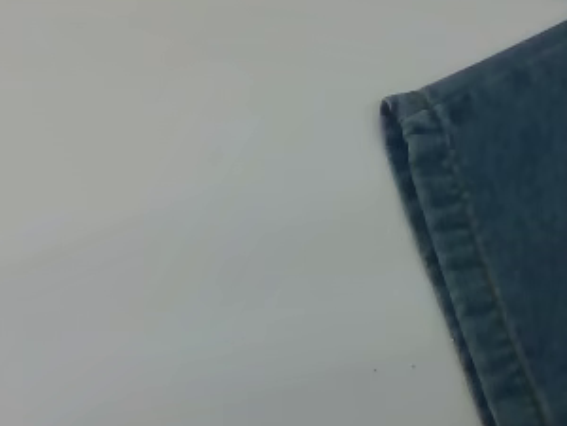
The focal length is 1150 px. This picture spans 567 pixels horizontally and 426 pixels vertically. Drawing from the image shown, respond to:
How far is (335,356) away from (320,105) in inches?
4.92

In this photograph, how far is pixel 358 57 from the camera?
524 mm

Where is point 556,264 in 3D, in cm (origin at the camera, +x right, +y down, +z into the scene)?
(10.6, 1.9, 44.2)

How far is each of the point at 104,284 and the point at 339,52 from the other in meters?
0.150

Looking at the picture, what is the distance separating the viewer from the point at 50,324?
18.41 inches

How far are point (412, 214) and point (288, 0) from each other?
13.7 centimetres

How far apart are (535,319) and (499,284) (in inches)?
0.79

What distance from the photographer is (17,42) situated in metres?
0.559

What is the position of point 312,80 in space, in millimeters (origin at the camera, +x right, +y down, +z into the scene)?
(13, -58, 521)

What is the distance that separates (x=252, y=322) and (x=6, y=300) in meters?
0.101

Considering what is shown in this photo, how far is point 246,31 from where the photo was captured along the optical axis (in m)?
0.543

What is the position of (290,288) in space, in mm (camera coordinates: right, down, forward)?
(2, 30, 460)

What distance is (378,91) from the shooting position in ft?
1.679

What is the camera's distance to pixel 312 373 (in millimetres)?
437

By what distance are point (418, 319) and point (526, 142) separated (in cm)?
9.0

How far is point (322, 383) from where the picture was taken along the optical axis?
434 mm

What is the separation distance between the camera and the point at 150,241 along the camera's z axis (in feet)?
1.586

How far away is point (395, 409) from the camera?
423mm
